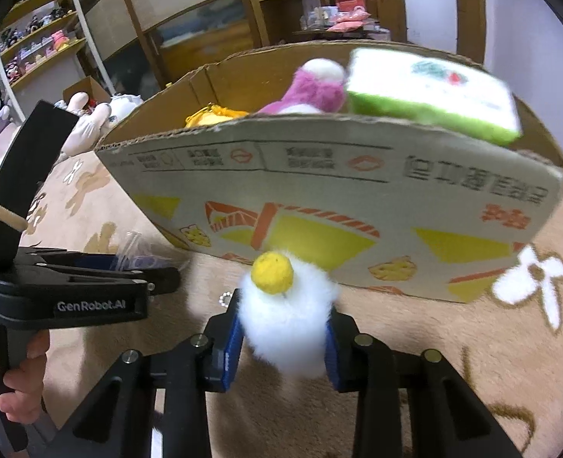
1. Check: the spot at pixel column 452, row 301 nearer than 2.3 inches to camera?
No
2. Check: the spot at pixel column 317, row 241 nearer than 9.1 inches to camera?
Yes
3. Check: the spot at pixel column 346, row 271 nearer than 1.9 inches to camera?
No
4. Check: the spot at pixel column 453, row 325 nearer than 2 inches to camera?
No
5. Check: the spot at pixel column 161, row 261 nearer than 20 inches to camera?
Yes
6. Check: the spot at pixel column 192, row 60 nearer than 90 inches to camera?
Yes
